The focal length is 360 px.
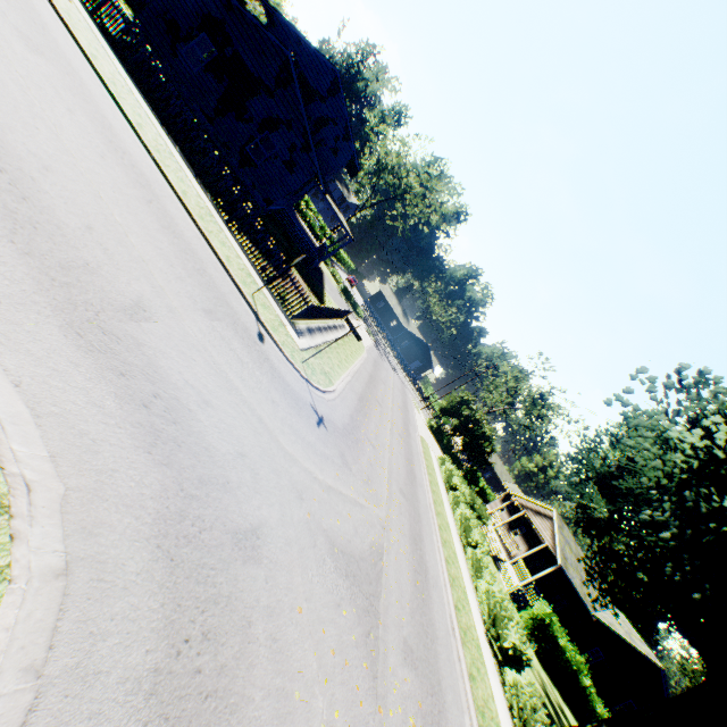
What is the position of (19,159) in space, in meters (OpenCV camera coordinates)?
(-5.86, -3.48, 6.20)

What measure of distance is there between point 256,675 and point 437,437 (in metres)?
44.7

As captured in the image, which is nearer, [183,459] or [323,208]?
[183,459]

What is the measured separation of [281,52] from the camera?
19.0m

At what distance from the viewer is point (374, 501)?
40.7 ft

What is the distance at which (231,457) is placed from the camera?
673 centimetres

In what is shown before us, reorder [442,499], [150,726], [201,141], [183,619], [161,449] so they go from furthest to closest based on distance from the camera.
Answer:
[442,499], [201,141], [161,449], [183,619], [150,726]

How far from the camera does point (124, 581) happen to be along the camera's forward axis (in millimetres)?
3883

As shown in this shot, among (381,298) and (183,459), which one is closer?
(183,459)

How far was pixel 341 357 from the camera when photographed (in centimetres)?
2105

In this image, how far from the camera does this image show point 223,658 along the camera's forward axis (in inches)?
173

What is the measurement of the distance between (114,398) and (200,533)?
2.26 metres

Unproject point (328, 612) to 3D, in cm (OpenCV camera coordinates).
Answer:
(-64, 461, 672)

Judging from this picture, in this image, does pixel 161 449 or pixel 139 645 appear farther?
pixel 161 449

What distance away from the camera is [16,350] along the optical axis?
4285 millimetres

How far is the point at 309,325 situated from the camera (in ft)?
60.2

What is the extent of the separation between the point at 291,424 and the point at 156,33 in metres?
21.7

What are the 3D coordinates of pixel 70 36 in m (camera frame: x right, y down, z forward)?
(-9.40, -10.49, 11.68)

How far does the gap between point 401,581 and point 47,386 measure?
1003 cm

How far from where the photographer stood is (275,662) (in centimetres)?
502

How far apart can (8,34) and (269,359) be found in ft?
30.9

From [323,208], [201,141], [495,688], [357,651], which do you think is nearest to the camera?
[357,651]

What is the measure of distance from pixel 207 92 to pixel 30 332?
20819 mm
